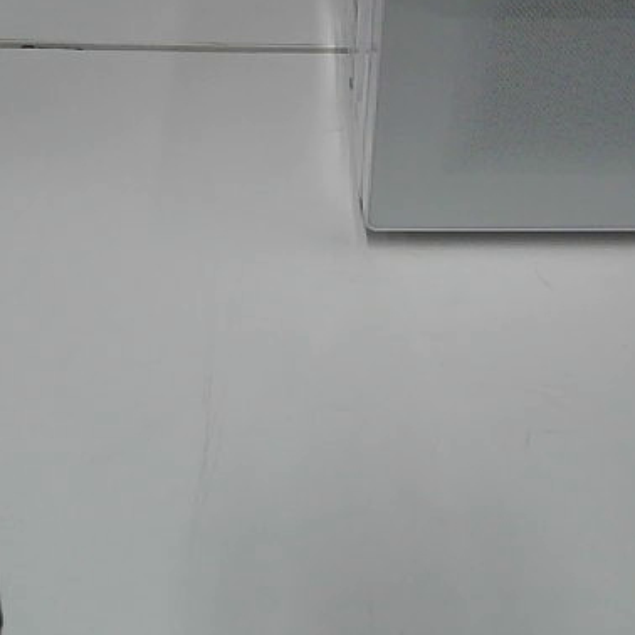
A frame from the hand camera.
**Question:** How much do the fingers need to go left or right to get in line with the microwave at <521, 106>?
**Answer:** Right by 0.112 metres

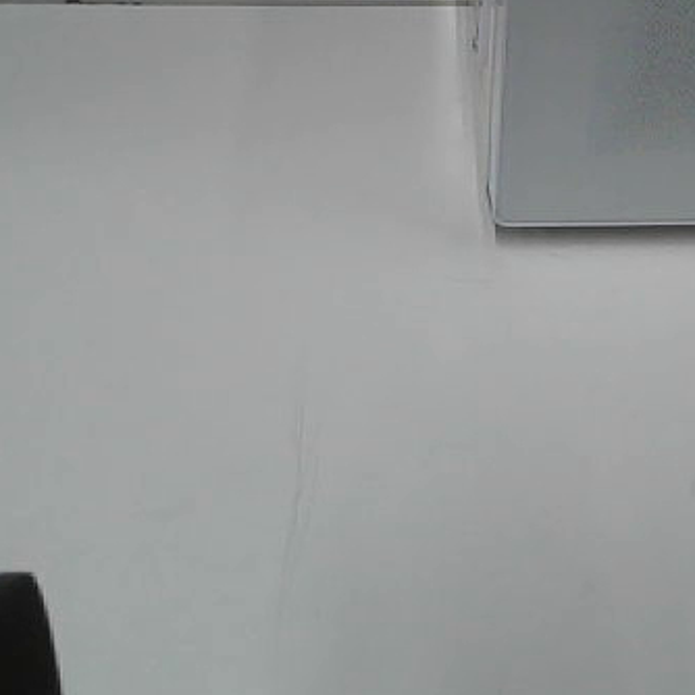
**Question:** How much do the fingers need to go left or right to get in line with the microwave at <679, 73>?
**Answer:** Right by 0.099 metres

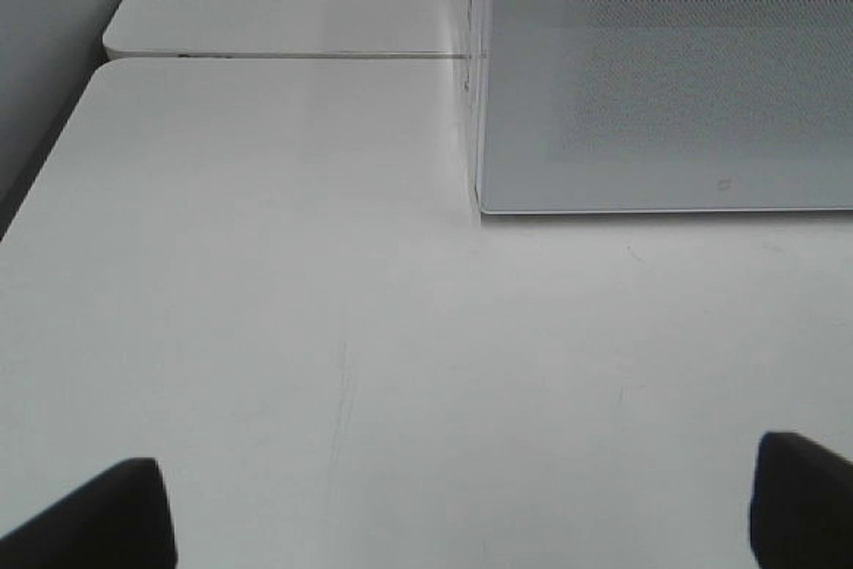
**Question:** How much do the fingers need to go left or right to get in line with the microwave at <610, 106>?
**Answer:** Right by 0.098 metres

